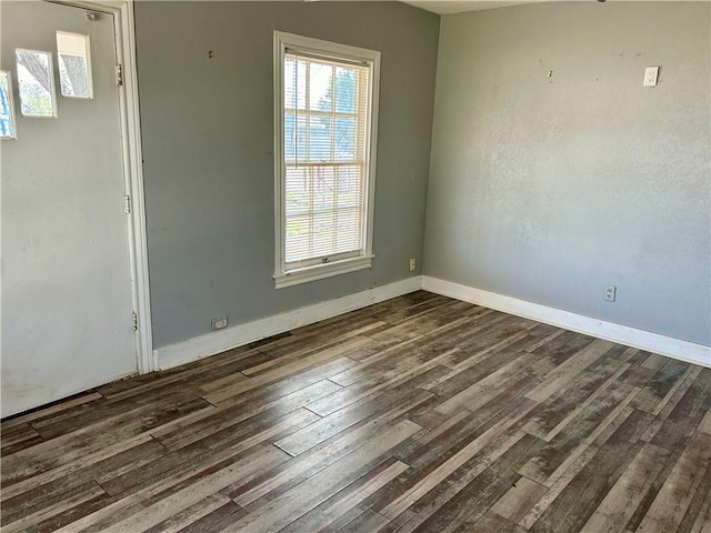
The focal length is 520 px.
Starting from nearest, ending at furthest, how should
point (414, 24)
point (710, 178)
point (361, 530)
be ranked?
point (361, 530) → point (710, 178) → point (414, 24)

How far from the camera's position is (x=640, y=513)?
2154 mm

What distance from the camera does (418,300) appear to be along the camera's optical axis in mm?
4848

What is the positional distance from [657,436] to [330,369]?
74.2 inches

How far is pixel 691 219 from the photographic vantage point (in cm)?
355

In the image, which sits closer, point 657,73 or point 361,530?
point 361,530

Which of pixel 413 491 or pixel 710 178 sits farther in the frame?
pixel 710 178

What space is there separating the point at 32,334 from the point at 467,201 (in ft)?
11.5

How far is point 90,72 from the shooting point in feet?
8.84

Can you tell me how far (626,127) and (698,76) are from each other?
51 centimetres

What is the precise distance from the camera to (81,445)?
8.13ft

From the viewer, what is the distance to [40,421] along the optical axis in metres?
2.67

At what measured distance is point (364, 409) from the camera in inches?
114

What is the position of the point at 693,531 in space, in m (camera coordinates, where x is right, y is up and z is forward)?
(1.35, -1.06, 2.06)

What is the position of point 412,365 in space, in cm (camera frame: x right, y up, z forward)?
(39, -67, 347)

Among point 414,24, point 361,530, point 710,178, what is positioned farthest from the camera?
point 414,24

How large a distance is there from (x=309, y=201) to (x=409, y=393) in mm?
1656

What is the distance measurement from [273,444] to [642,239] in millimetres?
2983

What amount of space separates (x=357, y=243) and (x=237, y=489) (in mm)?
2558

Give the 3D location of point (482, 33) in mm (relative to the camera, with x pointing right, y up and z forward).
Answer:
(1080, 1976, 4379)

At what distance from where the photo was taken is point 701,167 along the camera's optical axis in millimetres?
3463

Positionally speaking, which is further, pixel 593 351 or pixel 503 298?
pixel 503 298

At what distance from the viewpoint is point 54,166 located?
2.64 m
